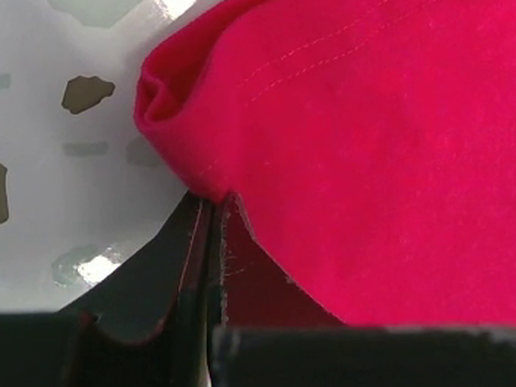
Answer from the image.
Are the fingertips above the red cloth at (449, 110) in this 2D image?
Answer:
no
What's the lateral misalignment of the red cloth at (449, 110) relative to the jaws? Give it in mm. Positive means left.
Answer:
-67
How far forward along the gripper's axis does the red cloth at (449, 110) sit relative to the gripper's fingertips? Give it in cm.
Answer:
2.7
